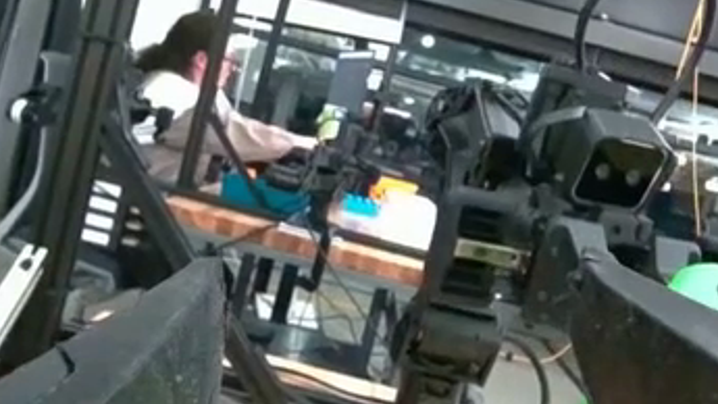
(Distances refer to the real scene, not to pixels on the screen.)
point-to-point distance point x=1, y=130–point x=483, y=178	3.75 meters
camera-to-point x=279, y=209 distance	1.70 meters
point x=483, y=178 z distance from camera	0.49 meters
